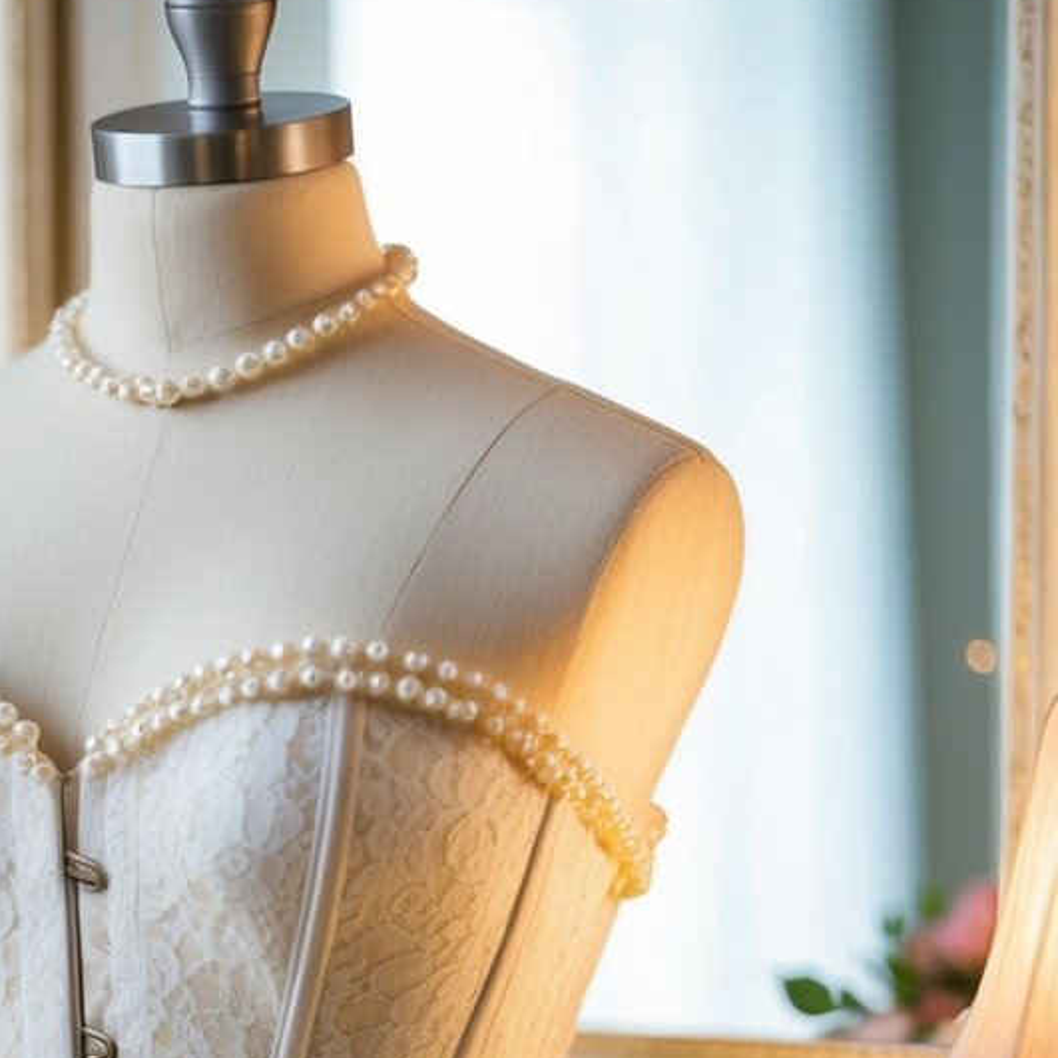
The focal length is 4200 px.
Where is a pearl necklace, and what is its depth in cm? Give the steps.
Location: (242, 359)
Opposite edges: (68, 373), (413, 281)
Apparent span = √((413 − 68)² + (373 − 281)²) = 357 px
Physical span ≈ 14.6 cm
Distance = focal length × physical span ÷ apparent span = 4200 × 14.6 ÷ 357 = 171.8 cm
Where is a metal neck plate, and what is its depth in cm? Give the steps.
Location: (222, 142)
Opposite edges: (94, 154), (351, 132)
Apparent span = √((351 − 94)² + (154 − 132)²) = 258 px
Physical span ≈ 10.5 cm
Distance = focal length × physical span ÷ apparent span = 4200 × 10.5 ÷ 258 = 170.9 cm
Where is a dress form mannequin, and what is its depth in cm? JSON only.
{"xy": [238, 1001], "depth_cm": 164.2}
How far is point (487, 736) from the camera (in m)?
1.637
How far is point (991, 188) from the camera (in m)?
1.897
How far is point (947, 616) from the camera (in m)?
1.929
